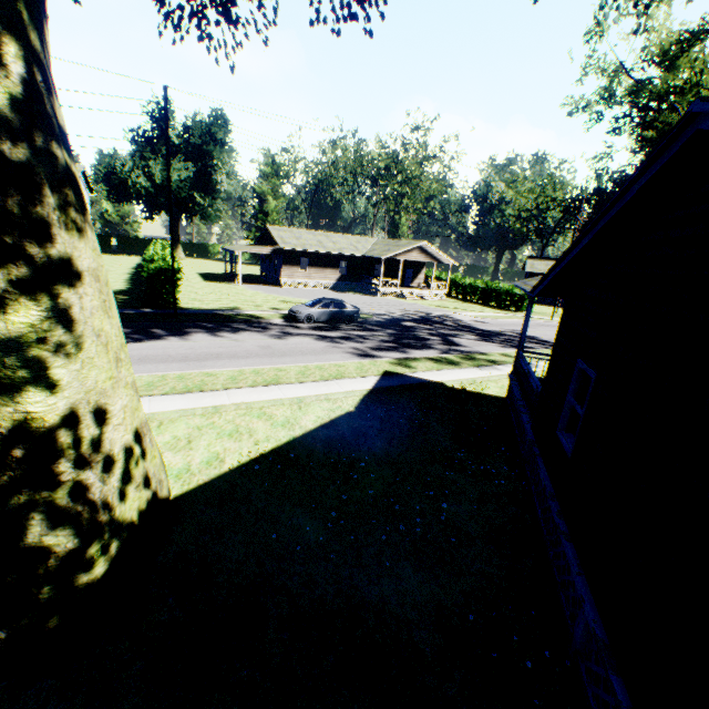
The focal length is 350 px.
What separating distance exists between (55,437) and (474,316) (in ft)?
109

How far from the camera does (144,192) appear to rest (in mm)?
58344

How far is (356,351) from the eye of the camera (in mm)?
18531

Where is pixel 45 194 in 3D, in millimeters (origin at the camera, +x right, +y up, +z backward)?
(-3733, 1937, -4289)

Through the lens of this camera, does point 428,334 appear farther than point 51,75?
Yes

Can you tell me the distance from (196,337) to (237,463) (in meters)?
11.6

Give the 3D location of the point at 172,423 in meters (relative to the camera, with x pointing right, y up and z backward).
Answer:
(-5.06, -1.92, -9.84)

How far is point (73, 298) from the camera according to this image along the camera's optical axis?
185 inches

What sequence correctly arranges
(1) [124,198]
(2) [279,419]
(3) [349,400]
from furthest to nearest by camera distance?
1. (1) [124,198]
2. (3) [349,400]
3. (2) [279,419]

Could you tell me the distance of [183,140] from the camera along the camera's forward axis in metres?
60.6

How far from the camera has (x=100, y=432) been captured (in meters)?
5.09

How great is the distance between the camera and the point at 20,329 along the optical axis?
13.7 ft

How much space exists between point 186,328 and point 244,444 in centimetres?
1279

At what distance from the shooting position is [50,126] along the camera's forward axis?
4.33 metres

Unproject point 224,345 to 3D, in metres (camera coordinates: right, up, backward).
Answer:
(-6.36, 0.46, -17.31)

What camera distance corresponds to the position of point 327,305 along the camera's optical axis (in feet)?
78.4

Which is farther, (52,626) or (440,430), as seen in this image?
(440,430)

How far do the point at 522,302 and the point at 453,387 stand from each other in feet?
98.4

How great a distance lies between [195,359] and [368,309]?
63.0 feet

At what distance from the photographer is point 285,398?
1191 cm

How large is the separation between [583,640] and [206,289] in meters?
35.1

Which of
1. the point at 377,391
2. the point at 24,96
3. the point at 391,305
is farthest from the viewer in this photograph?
the point at 391,305

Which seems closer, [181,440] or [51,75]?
[51,75]
